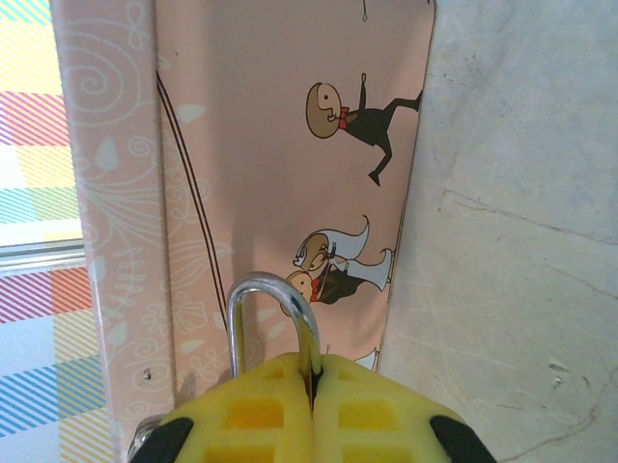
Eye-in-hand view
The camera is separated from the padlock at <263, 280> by 8.5 cm.
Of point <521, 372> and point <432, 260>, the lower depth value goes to point <521, 372>.
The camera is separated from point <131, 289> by 7.9 cm.
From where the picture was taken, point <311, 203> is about 9.7 cm away.
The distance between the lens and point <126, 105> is 6.9 cm.
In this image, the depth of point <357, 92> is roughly 9.3 cm.
